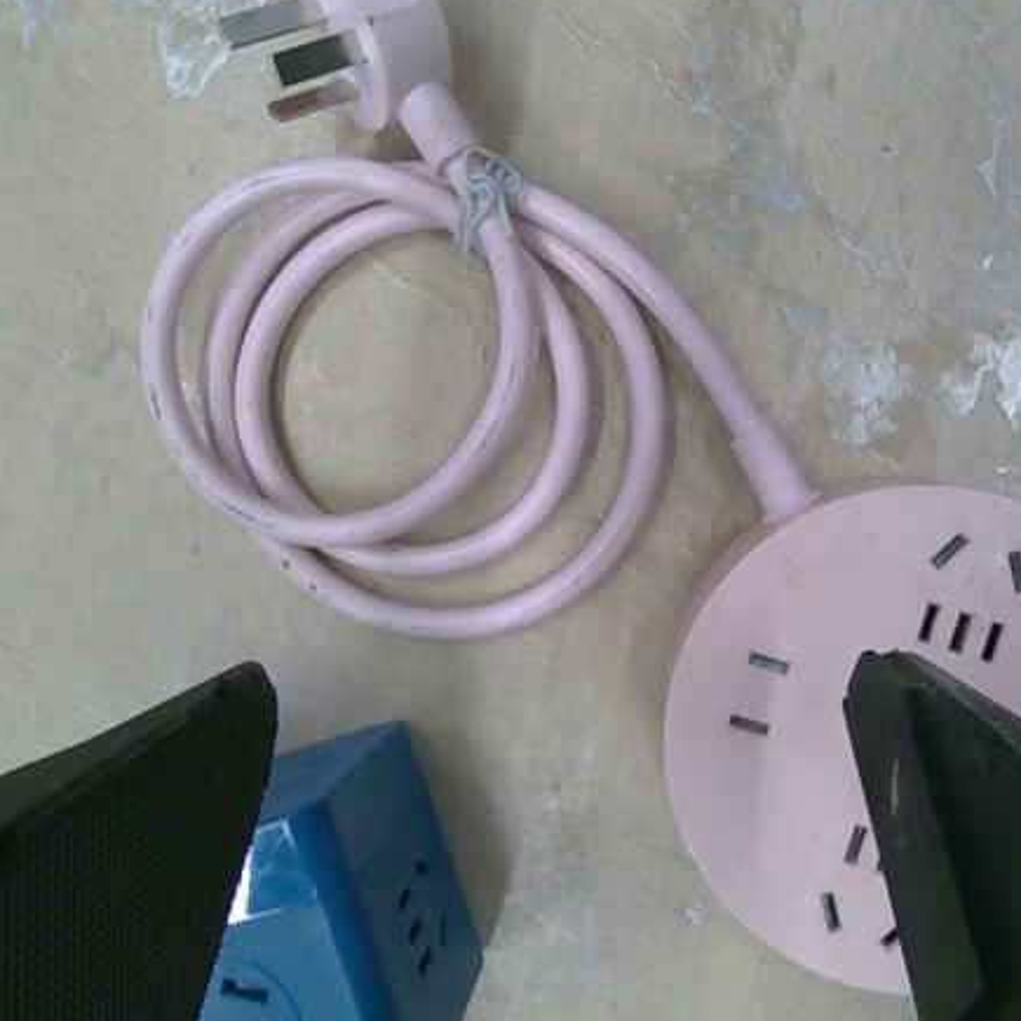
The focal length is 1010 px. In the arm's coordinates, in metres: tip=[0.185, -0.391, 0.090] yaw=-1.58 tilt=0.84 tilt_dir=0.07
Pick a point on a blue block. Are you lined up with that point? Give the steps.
Blue block: pixel (343, 977)
Spot straight below the gripper: (625, 611)
Offset right in the image: about -0.042 m
Offset up in the image: about -0.056 m
Image right, in the arm's axes = (cos(yaw), sin(yaw)) = (cos(-1.58), sin(-1.58)) = (-0.009, -1.000)
Image up, in the arm's axes = (-sin(yaw), cos(yaw)) = (1.000, -0.009)
Move = offset right * image right + offset up * image up = -0.042 * (-0.009, -1.000) + (-0.056) * (1.000, -0.009) = (-0.056, 0.043) m
Target = tip + move = (0.185, -0.391) + (-0.056, 0.043) = (0.129, -0.348) m
Length of the move = sqrt((-0.056)^2 + 0.043^2) = 0.071 m
Lined up (within 0.02 m)? 0.071 >= 0.02, so no
